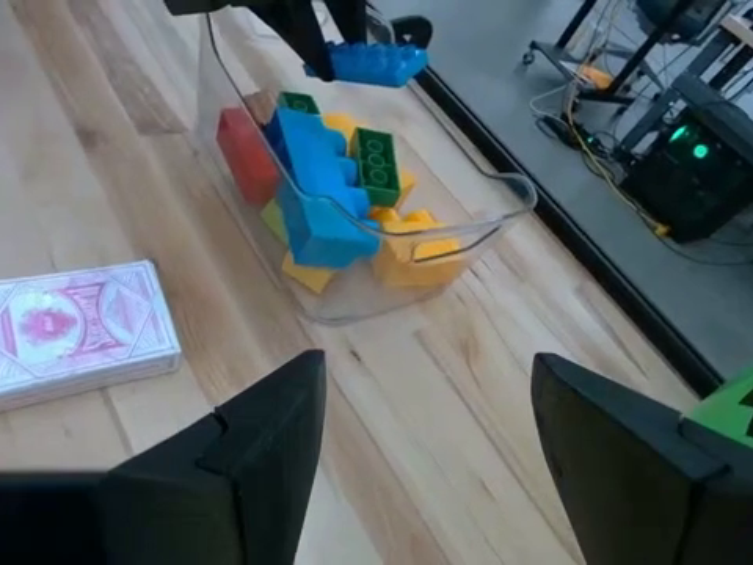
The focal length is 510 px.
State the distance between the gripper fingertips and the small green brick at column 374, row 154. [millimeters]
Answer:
Roughly 317 mm.
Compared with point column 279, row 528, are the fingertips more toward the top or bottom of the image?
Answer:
Top.
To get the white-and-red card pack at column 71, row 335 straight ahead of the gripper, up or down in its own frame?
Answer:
Down.
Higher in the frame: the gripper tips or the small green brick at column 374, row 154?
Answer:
The small green brick at column 374, row 154.
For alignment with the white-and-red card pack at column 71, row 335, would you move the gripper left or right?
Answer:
Left.
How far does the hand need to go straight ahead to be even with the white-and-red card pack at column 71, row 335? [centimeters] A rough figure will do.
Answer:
Roughly 14 cm.
